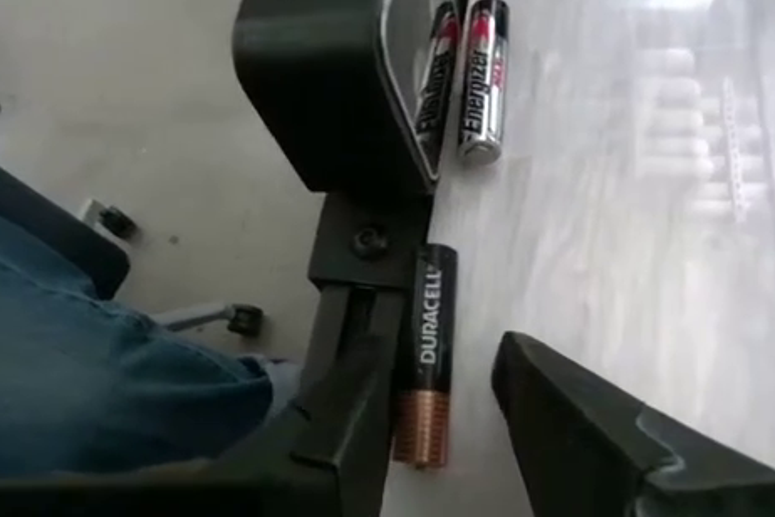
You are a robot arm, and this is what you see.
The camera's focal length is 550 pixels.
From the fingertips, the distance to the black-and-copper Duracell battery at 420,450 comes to 1.0 in.
